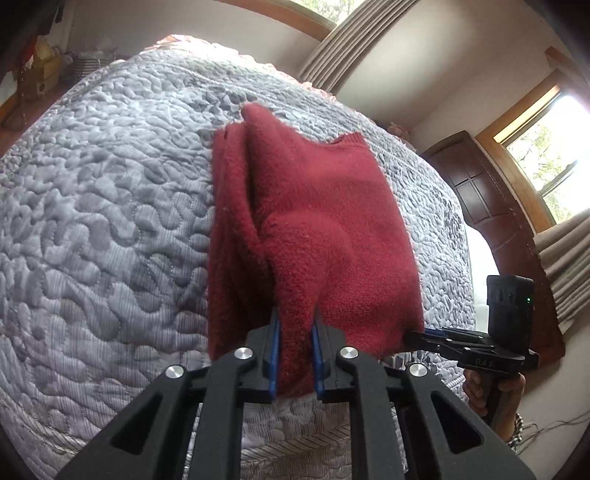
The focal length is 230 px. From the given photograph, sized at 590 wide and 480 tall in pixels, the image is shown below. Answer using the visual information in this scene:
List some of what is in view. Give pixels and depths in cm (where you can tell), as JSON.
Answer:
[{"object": "dark wooden door", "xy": [490, 192]}, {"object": "grey quilted bed", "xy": [111, 222], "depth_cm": 12.1}, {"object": "red knit sweater", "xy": [325, 222], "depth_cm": 16.1}, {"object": "basket", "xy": [89, 67]}]

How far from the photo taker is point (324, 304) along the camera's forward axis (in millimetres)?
141

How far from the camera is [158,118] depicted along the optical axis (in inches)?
7.48

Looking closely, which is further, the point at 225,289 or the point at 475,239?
the point at 475,239

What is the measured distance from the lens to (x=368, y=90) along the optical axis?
1466mm

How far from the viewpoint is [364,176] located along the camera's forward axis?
0.795 feet

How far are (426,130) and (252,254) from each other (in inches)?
89.93

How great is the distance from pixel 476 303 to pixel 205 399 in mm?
774

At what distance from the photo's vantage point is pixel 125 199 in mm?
134

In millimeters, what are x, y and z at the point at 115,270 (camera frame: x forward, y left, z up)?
(114, 117, -12)

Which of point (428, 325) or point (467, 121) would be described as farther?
point (467, 121)

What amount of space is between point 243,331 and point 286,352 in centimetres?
4.8

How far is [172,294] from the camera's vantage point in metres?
0.137

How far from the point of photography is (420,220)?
1.379 ft

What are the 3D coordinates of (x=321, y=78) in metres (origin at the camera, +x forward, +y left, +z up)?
(1.354, -0.204, 1.319)

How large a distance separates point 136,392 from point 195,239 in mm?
124

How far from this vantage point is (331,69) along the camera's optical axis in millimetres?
1285

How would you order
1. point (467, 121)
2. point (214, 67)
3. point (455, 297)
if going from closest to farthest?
1. point (214, 67)
2. point (455, 297)
3. point (467, 121)
